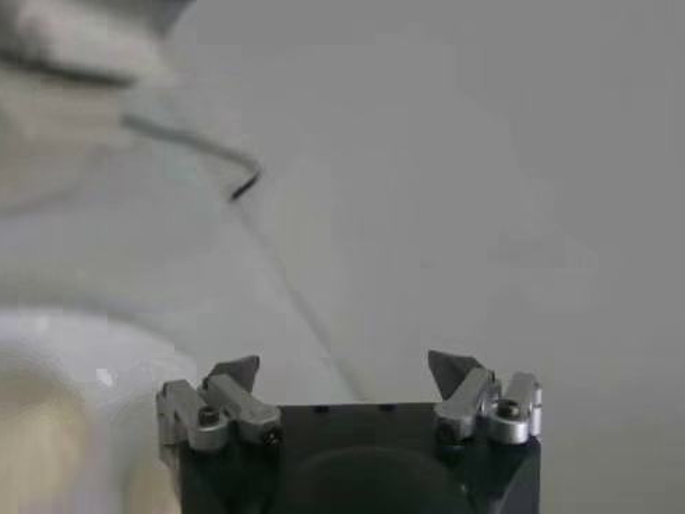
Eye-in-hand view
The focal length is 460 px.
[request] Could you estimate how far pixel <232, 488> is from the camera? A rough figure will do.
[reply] 5 inches
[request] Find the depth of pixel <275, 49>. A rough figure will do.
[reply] 23 inches
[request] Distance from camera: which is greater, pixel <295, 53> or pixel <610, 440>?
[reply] pixel <295, 53>
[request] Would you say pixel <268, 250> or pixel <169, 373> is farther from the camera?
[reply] pixel <268, 250>
